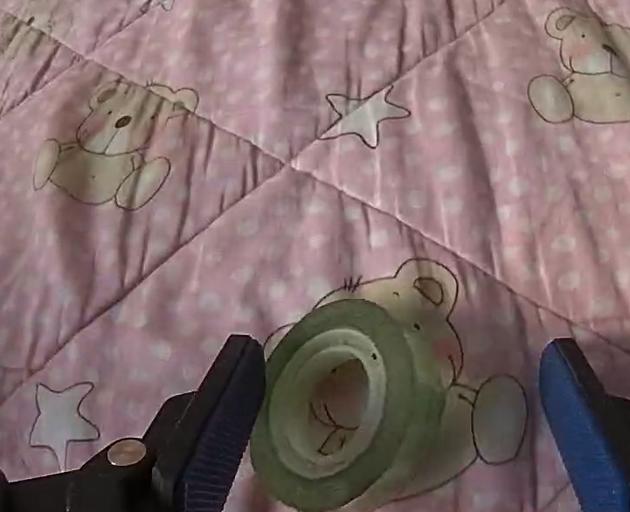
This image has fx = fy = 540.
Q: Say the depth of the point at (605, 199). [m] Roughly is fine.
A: The camera is 0.13m from the point at (605, 199).
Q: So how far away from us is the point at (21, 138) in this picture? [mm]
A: 192mm, roughly.
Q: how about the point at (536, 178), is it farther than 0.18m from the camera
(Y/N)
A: N.
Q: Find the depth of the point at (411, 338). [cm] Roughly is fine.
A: Roughly 12cm from the viewpoint.
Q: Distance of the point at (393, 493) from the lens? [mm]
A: It's roughly 111mm from the lens.
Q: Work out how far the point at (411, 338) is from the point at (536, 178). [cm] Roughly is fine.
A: About 6cm apart.
